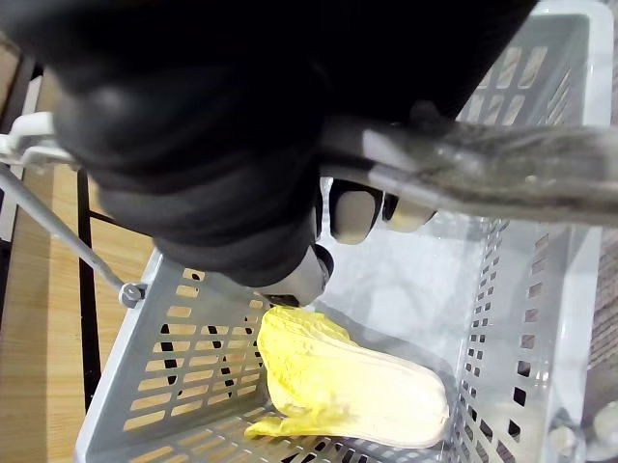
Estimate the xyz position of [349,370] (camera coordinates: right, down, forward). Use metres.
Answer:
(0.048, 0.130, 0.296)

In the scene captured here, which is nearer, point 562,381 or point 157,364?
point 562,381

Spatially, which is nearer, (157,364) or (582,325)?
(582,325)

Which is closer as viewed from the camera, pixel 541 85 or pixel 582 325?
pixel 582 325

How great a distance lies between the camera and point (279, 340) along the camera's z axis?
1.076 ft

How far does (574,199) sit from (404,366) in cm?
26.5

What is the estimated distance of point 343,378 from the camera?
0.968 ft

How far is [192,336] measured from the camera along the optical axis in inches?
10.61

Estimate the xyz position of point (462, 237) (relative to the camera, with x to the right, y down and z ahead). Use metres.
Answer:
(0.185, -0.006, 0.338)

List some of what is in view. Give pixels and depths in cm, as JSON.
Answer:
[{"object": "handle", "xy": [483, 168], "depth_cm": 6.2}]

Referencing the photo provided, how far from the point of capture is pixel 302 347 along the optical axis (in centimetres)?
32.0

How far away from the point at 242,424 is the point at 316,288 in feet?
0.887

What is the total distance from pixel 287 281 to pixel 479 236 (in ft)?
1.040

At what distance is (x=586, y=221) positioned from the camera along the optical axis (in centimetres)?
6.0

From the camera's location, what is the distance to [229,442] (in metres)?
0.265

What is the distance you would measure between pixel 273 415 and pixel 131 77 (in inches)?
14.47

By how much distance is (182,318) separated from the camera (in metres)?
0.258

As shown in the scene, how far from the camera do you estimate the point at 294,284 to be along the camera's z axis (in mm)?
93
